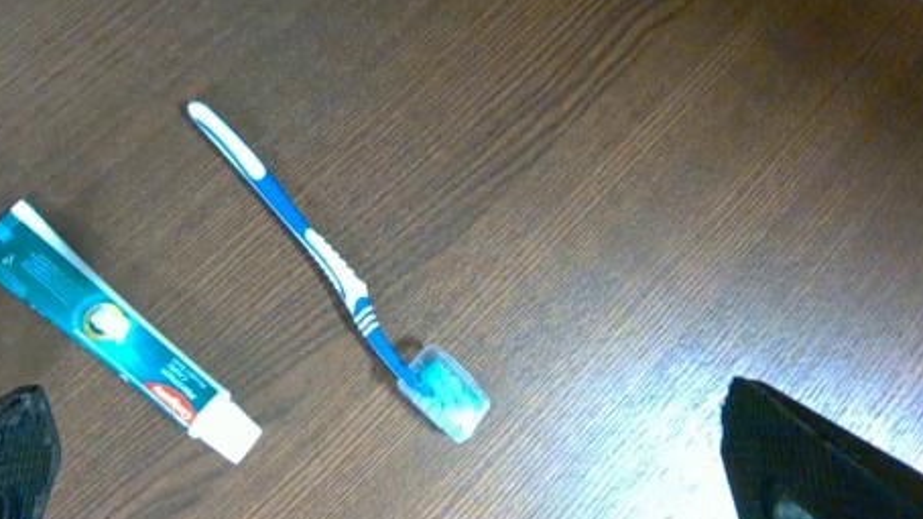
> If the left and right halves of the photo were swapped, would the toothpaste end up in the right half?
Yes
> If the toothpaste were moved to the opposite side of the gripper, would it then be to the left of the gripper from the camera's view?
No
